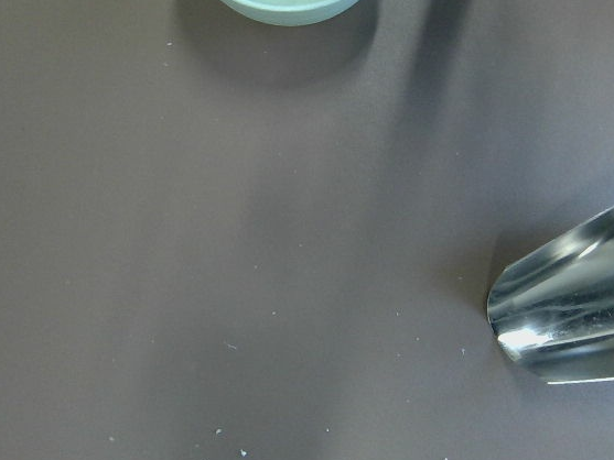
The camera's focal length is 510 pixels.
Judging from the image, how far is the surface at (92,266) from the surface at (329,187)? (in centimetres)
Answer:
15.7 cm
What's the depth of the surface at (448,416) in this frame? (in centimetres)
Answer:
30.2 cm
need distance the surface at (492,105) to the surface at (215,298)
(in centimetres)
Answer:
21.2 cm
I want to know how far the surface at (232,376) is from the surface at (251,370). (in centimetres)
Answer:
1.3 cm
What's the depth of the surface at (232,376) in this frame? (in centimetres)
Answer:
31.0 cm
